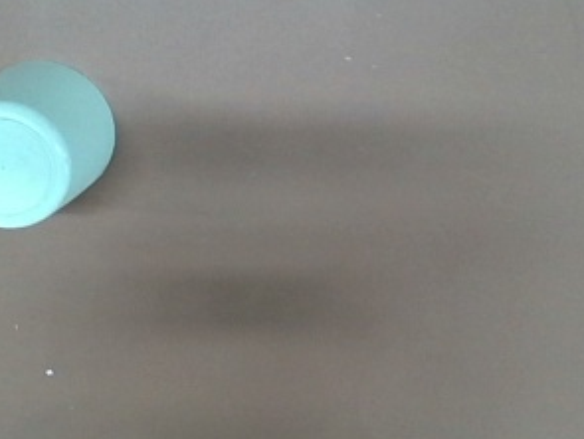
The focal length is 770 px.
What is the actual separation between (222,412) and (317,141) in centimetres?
17.4

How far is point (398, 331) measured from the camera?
45.0cm

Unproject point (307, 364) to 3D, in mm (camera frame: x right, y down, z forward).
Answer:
(9, 86, 453)

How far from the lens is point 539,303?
0.451 meters

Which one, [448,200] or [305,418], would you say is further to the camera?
[305,418]

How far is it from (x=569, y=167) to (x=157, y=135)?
22.4 centimetres

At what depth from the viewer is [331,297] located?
17.37 inches

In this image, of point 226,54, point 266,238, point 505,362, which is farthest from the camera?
point 505,362

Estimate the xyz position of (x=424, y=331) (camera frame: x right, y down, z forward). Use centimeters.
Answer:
(7.7, 6.5, 45.1)

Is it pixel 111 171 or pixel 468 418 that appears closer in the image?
pixel 111 171

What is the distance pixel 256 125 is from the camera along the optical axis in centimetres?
40.8

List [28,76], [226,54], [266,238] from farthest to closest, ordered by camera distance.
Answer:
[266,238], [226,54], [28,76]

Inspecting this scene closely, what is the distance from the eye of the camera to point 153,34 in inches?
15.39

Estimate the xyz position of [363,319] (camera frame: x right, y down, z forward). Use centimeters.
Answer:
(4.1, 5.8, 44.7)

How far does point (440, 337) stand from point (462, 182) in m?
0.093

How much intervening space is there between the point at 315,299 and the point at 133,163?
0.129 m

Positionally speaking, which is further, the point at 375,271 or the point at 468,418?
the point at 468,418

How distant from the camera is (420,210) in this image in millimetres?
428

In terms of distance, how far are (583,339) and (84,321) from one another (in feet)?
0.958

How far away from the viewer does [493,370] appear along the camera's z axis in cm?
46.2

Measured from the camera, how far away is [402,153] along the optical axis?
0.418 metres

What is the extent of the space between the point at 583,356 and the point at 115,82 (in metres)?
0.313

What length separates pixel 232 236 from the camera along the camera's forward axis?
42.6cm
